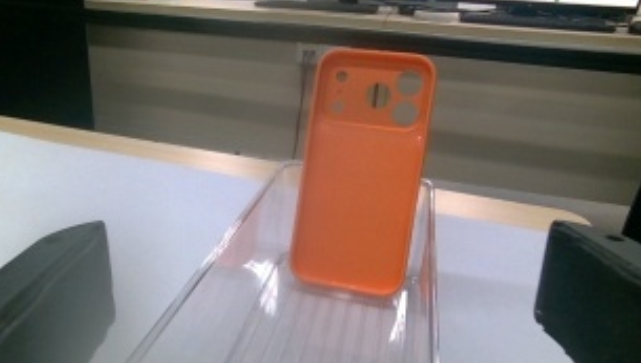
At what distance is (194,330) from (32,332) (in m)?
0.208

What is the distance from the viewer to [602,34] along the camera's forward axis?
1.289 meters

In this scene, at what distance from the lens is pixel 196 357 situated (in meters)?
0.238

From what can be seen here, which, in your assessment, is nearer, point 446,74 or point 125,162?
point 125,162

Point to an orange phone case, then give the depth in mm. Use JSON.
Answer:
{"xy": [360, 171], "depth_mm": 300}

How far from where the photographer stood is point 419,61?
0.294 metres

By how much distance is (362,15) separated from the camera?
153.9 centimetres

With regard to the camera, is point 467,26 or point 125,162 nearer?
point 125,162

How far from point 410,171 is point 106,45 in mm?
1631

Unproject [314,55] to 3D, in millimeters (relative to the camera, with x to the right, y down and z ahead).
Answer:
(-23, -396, 1468)

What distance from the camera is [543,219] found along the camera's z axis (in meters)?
0.471

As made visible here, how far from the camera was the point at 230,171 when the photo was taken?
0.522m

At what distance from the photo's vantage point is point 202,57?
156.1cm

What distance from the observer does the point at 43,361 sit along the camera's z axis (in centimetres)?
6.4

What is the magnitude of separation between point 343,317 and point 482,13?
1.537 meters

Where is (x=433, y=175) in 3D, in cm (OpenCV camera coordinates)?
(37.9, -1.9, 158.4)

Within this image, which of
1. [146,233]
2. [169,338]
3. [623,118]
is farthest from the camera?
[623,118]

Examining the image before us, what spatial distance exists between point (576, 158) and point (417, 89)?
1369 mm
